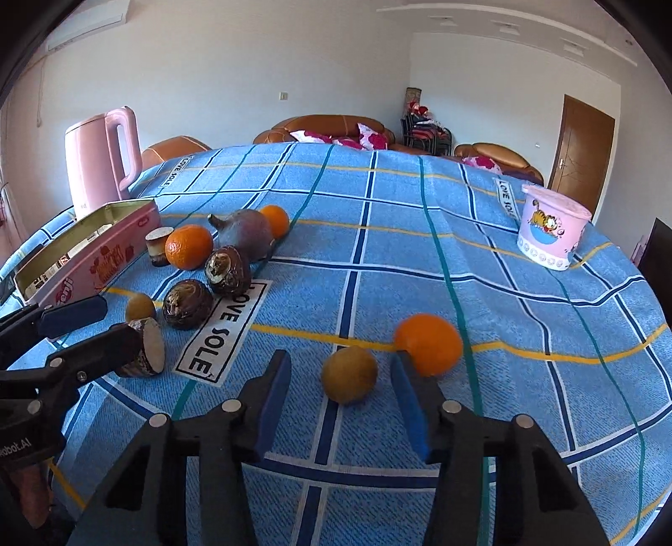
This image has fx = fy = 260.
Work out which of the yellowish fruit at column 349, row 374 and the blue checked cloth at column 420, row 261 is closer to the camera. yellowish fruit
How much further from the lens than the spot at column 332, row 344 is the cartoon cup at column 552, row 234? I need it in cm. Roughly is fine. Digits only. 7
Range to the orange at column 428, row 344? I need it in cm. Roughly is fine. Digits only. 12
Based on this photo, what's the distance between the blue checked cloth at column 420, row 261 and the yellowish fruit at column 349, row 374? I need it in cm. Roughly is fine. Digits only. 14
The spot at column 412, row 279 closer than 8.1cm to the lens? nope
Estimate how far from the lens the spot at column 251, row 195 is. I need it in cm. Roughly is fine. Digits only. 33
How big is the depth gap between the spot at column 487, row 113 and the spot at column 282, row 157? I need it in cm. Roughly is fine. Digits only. 231
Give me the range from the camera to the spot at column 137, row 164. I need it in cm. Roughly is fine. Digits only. 33
